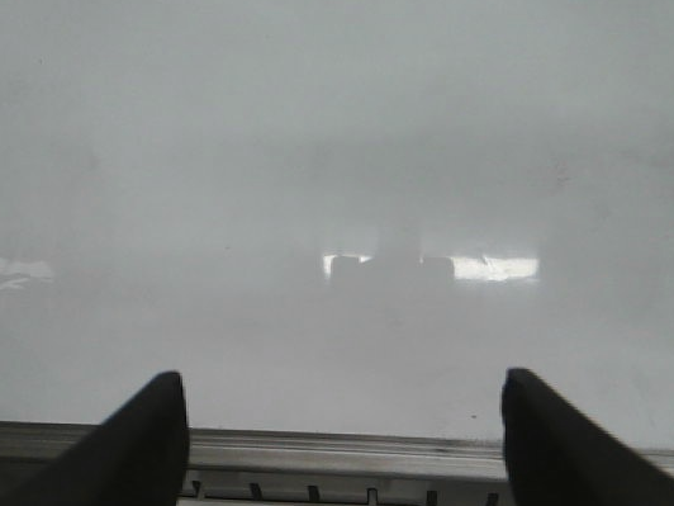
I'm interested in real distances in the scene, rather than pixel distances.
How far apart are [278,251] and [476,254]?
97mm

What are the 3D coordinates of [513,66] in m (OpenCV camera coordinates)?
(0.082, -0.087, 0.288)

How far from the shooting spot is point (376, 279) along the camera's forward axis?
0.990ft

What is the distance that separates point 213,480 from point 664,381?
28.5 cm

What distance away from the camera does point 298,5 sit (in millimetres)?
296

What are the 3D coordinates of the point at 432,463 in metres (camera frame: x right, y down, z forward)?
(0.046, 0.101, 0.301)

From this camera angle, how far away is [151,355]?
1.040 ft

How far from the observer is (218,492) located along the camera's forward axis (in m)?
0.43

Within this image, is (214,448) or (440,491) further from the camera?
(440,491)

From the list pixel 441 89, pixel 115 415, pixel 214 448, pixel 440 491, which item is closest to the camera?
pixel 115 415

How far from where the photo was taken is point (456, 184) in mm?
295

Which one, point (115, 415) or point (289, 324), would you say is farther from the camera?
point (289, 324)

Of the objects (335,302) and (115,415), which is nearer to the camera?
(115,415)

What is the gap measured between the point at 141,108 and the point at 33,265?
9.7cm

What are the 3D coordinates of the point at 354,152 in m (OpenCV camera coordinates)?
(0.008, -0.048, 0.299)

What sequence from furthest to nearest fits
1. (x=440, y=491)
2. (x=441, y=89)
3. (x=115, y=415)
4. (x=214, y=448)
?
(x=440, y=491)
(x=214, y=448)
(x=441, y=89)
(x=115, y=415)

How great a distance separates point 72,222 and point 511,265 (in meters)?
0.22

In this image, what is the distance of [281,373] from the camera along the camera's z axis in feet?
1.02

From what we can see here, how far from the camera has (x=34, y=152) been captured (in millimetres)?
317

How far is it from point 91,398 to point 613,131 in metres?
0.29

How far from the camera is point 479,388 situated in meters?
0.30

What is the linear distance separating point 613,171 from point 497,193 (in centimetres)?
5.3

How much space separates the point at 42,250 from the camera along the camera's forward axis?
0.32 meters
